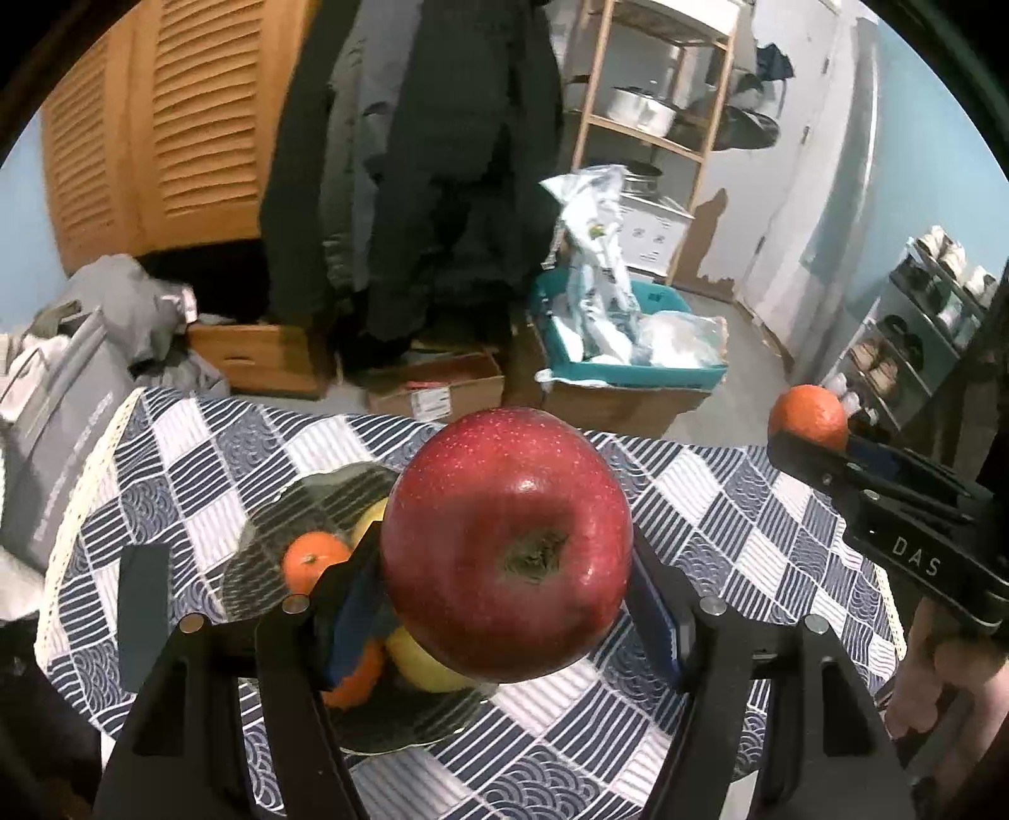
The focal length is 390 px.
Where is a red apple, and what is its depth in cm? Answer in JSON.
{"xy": [506, 528], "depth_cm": 7.4}
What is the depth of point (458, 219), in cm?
54.3
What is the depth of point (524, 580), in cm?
7.3
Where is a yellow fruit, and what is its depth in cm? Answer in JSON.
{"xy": [415, 664], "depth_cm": 22.7}
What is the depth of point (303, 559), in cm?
26.2
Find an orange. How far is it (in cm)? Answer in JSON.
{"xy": [807, 411], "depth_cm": 13.9}
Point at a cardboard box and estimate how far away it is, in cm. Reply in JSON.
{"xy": [446, 388], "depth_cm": 75.8}
